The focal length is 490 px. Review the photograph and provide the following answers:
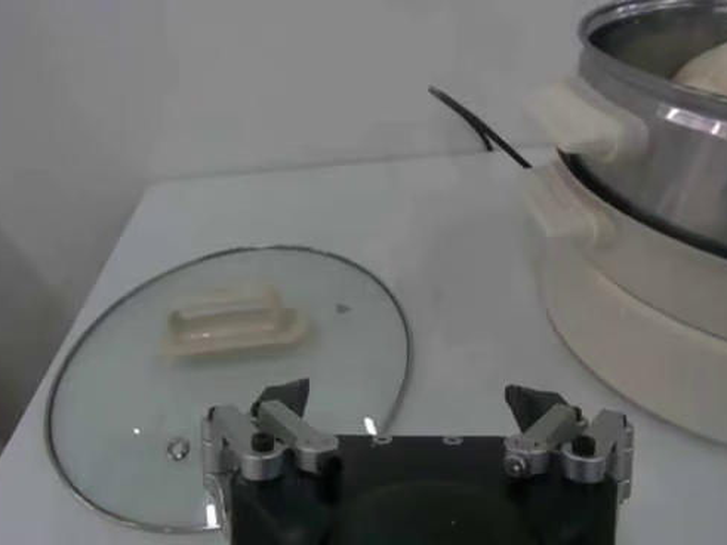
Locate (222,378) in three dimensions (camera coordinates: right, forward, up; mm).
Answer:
(-110, 385, -83)

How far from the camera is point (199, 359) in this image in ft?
1.312

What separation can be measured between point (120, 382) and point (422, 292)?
0.267 m

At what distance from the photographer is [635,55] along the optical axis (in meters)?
0.360

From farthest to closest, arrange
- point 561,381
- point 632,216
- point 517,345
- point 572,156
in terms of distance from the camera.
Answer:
point 517,345 > point 561,381 > point 572,156 > point 632,216

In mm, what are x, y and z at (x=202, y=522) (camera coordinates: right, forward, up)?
(-99, 301, -153)

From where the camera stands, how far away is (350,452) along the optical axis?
0.506ft

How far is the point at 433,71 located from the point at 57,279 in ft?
1.973

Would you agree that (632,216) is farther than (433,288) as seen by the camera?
No

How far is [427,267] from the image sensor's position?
0.491 metres

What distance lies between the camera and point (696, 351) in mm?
294

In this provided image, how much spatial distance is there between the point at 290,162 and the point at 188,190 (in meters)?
0.135

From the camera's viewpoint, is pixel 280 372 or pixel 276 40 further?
pixel 276 40

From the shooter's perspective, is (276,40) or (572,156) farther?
(276,40)

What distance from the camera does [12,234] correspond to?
0.670m

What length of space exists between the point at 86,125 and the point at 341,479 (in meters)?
0.608

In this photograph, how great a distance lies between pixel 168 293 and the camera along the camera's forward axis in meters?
0.465

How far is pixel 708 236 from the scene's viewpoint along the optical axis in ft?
0.839

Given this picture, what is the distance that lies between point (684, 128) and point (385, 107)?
424mm

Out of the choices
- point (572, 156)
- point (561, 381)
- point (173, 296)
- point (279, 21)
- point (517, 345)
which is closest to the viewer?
point (572, 156)

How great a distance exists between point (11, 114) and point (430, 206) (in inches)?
19.70

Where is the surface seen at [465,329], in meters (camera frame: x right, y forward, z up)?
(0.090, 0.424, -0.050)

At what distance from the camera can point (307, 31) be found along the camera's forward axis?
0.558m
